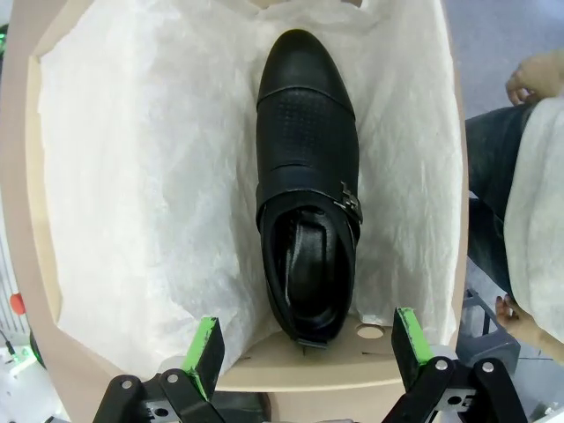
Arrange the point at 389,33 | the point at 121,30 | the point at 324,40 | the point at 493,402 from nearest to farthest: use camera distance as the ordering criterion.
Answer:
the point at 493,402 < the point at 121,30 < the point at 389,33 < the point at 324,40

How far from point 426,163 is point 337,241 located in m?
0.085

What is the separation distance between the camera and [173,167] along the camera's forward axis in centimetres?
19.9

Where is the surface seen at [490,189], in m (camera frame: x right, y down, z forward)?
(0.327, -0.045, 0.424)

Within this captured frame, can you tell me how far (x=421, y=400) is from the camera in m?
0.073

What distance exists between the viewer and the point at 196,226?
0.217 meters

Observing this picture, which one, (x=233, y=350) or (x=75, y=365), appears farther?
(x=75, y=365)

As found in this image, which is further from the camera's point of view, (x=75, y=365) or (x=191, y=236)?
(x=75, y=365)

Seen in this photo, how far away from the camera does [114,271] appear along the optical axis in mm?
239

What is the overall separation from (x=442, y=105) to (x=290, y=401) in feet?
1.164

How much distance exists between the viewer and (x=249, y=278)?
10.59 inches

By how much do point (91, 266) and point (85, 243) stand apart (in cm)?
2.3

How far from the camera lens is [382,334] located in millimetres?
281

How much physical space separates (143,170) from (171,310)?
9.7 cm

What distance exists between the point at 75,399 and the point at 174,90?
0.497m

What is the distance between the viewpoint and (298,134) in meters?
0.235

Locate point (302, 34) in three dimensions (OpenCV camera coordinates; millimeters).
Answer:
(19, -167, 257)

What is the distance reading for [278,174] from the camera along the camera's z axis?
225 mm

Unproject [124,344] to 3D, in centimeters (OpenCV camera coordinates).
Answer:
(-13.9, 11.1, 24.5)

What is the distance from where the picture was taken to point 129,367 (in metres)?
0.238

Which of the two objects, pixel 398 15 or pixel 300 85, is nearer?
pixel 398 15

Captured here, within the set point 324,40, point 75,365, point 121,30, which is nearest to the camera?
point 121,30

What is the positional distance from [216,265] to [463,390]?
0.190 meters
